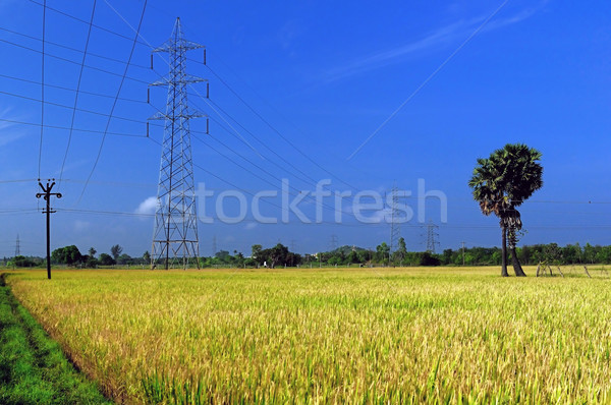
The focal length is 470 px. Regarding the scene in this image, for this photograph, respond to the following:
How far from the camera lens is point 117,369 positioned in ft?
20.4

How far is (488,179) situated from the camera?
169ft

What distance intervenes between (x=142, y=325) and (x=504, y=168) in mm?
48469

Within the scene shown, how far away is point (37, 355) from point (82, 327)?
92 centimetres

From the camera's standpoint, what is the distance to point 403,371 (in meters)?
4.77

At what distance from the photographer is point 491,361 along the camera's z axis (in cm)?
510

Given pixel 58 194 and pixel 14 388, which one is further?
pixel 58 194

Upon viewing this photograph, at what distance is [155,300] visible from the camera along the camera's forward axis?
14.3 m

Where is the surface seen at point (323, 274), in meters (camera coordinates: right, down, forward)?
(2.04, 8.22, 53.28)

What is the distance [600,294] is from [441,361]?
18.5 m

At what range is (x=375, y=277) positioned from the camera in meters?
42.1

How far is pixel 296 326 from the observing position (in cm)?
825

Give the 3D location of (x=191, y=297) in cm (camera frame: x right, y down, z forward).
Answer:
(-377, 316, 1545)

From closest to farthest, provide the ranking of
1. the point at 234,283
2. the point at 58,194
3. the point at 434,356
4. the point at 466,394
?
the point at 466,394 → the point at 434,356 → the point at 234,283 → the point at 58,194

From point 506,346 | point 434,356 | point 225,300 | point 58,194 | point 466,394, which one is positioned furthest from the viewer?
point 58,194

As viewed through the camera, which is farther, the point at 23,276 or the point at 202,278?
the point at 23,276

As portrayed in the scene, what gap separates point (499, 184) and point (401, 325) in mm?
46208

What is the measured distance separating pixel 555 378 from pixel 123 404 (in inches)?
186

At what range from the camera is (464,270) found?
7569 cm

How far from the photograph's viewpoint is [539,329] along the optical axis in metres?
8.71

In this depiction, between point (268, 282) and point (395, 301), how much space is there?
608 inches

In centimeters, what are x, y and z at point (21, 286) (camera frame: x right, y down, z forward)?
(-1885, 558, 3094)

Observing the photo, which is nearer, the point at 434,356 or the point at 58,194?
the point at 434,356
